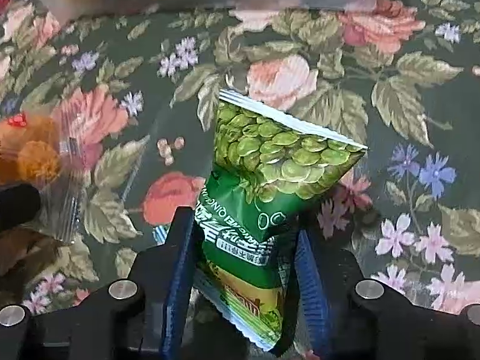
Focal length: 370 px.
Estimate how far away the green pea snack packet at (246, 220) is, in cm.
11.2
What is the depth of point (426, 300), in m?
0.101
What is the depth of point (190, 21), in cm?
21.4
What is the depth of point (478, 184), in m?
0.117
